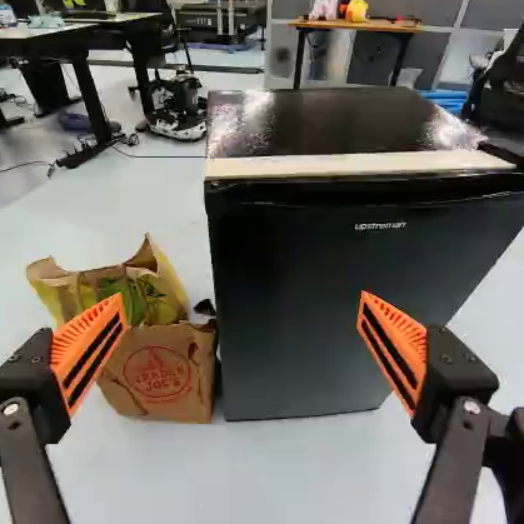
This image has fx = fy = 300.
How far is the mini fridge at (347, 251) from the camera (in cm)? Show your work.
Real span ≈ 43.8 cm
Opposite edges: (211, 257), (508, 245)
Span in the image = √((508 − 211)² + (257 − 245)²) = 297 px
Depth = focal length × real span ÷ span in the image = 300 × 43.8 ÷ 297 = 44.2 cm
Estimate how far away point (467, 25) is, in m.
2.386
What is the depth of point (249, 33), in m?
5.043
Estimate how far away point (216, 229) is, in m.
0.383
